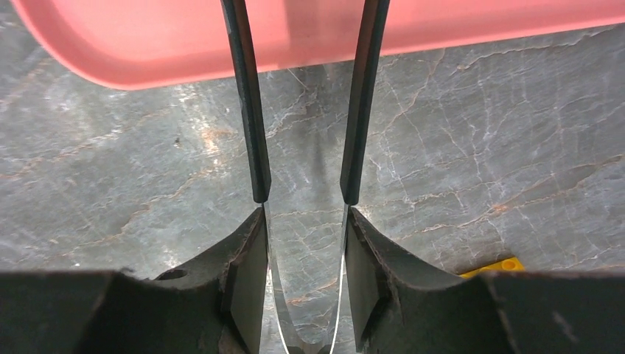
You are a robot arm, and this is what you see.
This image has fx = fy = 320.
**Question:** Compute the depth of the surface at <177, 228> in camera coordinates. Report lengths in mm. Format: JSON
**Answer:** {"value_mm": 209}

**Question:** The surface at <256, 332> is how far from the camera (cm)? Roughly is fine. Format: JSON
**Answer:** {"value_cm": 10}

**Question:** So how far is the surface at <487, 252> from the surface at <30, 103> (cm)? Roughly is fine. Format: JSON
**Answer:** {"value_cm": 29}

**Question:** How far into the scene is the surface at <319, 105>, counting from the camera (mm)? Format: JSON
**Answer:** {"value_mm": 164}

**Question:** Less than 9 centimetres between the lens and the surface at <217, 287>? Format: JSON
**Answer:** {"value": true}

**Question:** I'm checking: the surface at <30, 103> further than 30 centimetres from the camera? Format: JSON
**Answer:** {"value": false}

